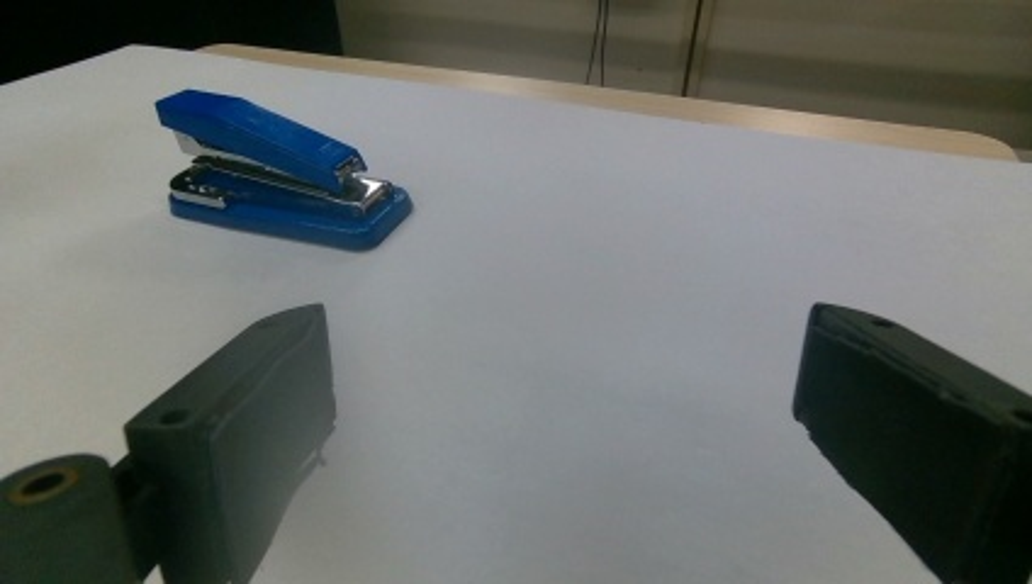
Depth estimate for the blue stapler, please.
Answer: Estimated at 27.4 centimetres.
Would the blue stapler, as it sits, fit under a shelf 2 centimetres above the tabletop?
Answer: No.
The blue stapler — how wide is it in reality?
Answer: Roughly 5.6 centimetres.
